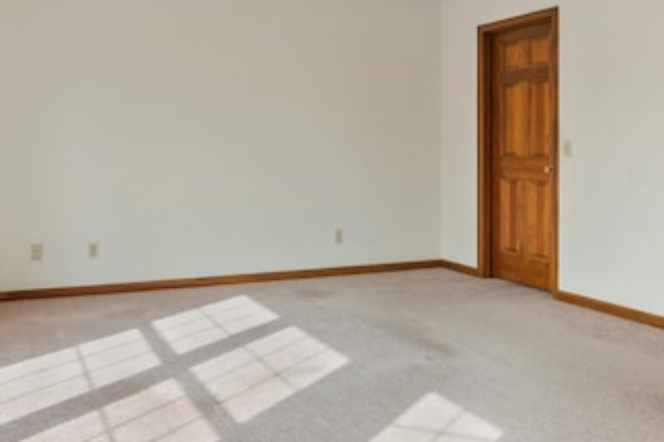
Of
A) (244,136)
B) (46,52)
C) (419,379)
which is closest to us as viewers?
(419,379)

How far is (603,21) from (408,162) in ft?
6.35

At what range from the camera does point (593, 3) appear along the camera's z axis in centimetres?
433

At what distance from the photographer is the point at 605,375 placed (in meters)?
3.27

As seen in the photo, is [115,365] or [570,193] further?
[570,193]

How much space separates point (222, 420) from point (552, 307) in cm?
278

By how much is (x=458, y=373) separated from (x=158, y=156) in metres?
2.62

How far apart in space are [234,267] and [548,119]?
103 inches

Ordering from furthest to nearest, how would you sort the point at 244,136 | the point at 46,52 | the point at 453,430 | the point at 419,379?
the point at 244,136 > the point at 46,52 > the point at 419,379 > the point at 453,430

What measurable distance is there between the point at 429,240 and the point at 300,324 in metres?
2.22

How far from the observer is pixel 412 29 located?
5.53m

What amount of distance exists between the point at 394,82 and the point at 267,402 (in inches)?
137

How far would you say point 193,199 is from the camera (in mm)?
4730

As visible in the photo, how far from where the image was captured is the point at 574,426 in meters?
2.66

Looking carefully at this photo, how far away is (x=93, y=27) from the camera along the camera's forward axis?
4243 mm

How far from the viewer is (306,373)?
3106 mm

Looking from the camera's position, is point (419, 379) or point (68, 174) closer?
point (419, 379)

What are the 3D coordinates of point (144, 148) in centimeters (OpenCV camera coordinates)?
(-141, -54, 451)

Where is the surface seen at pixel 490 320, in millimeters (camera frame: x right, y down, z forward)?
(963, 596, 4184)

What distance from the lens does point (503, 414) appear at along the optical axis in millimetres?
2745

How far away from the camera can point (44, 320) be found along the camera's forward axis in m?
3.77

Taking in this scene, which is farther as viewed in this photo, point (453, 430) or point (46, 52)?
point (46, 52)

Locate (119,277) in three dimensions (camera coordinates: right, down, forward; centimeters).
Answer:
(-157, 41, 453)
